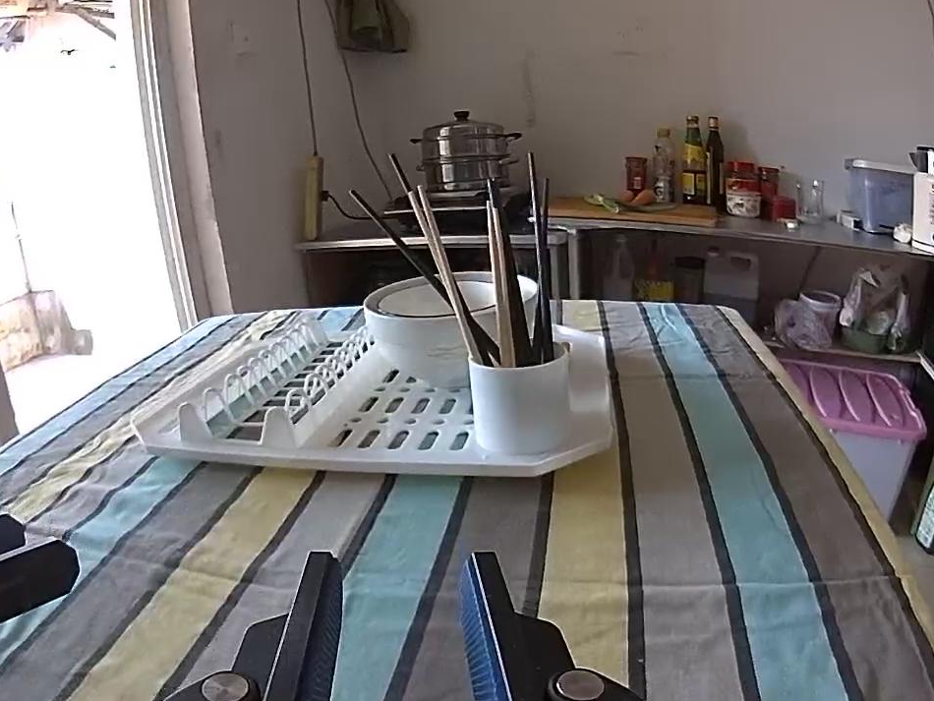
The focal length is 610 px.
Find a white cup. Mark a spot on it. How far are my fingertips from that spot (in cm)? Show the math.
Where the fingertips would meet: at (400, 587), depth ~ 12.9 cm
White cup: at (523, 414), depth ~ 38.1 cm
Ahead = object depth - fingertip depth = 38.1 - 12.9 = 25.2 cm
Right of the fingertips ~ 8.0 cm
Down from the fingertips ~ -4.0 cm
Distance = sqrt(ahead**2 + right**2 + down**2) = sqrt(25.2**2 + 8.0**2 + (-4.0)**2) = 26.7 cm
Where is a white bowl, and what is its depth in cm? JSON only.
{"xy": [413, 325], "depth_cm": 47.1}
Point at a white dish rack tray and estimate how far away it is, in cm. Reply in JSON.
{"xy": [321, 401], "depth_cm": 48.8}
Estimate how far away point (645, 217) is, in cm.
120.2
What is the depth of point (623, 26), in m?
1.382
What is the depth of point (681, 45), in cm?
132.9
